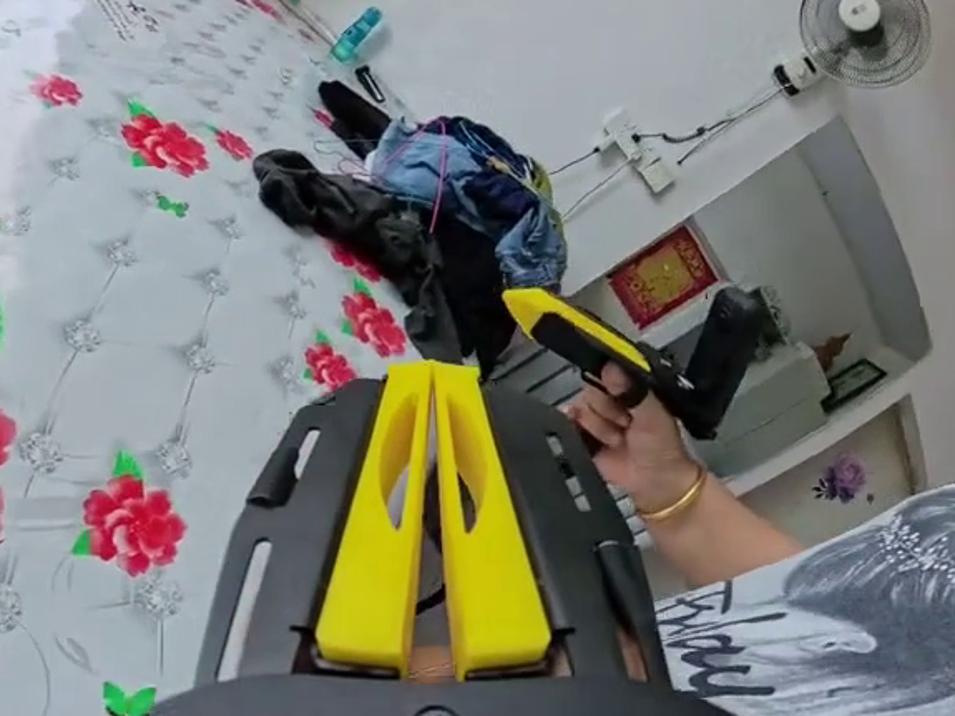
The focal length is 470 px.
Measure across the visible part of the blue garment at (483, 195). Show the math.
Physical size ≈ 55.2 cm
Opposite edges: (390, 123), (565, 258)
Size in pixels = √((565 - 390)² + (258 - 123)²) = 221 px
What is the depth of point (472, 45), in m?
1.476
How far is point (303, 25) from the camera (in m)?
1.486
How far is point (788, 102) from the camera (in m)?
1.260
